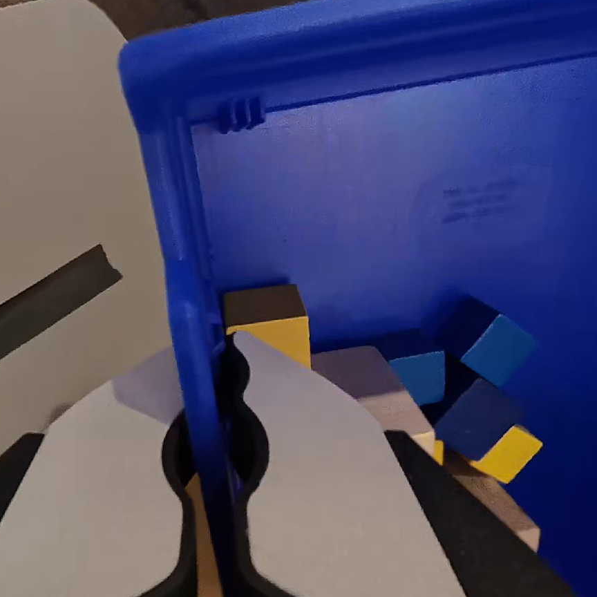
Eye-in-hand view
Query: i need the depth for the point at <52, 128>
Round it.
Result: 35 cm.
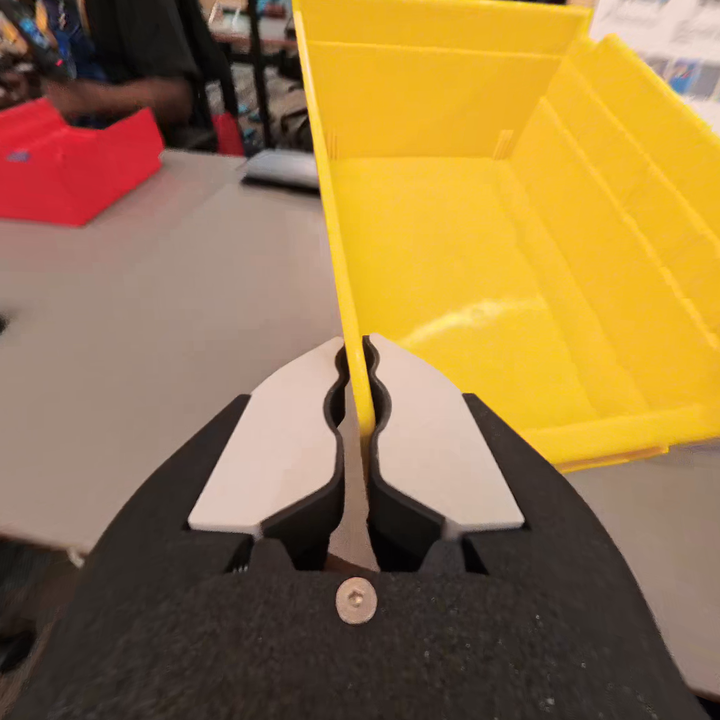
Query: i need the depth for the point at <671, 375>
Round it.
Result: 20 cm.
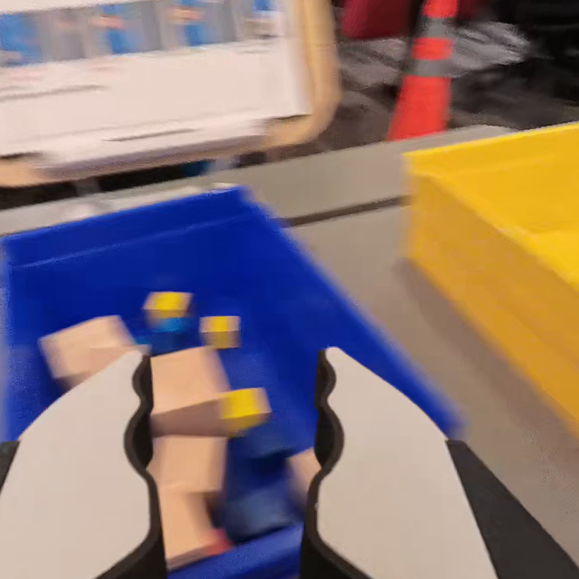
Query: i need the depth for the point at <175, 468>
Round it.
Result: 25 cm.
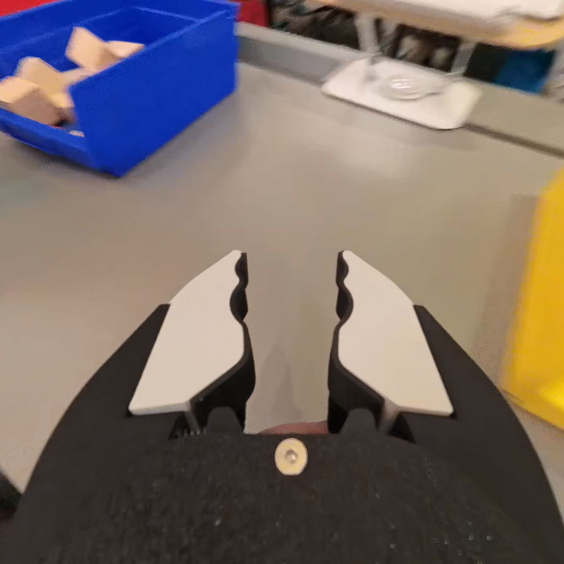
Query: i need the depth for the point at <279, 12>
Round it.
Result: 269 cm.
